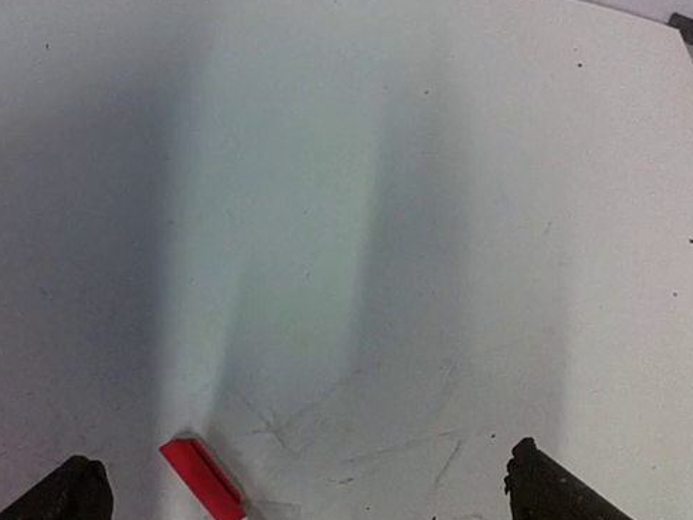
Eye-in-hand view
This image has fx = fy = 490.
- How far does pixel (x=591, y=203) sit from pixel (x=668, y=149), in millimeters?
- 80 mm
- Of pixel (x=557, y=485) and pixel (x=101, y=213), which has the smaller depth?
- Pixel (x=557, y=485)
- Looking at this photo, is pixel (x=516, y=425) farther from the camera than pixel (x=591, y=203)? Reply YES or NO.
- NO
